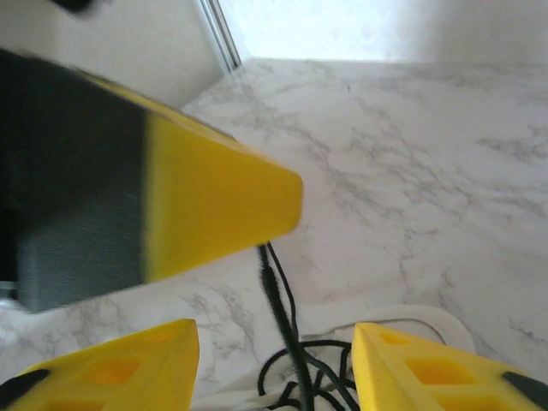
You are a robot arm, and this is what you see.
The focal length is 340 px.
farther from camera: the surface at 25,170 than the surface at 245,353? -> No
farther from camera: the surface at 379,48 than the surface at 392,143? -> Yes
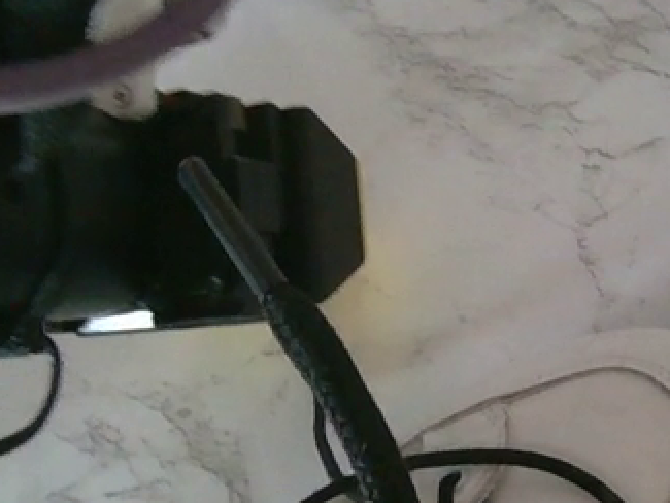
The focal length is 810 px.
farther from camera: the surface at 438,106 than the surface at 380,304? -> Yes
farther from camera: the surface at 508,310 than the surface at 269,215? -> Yes
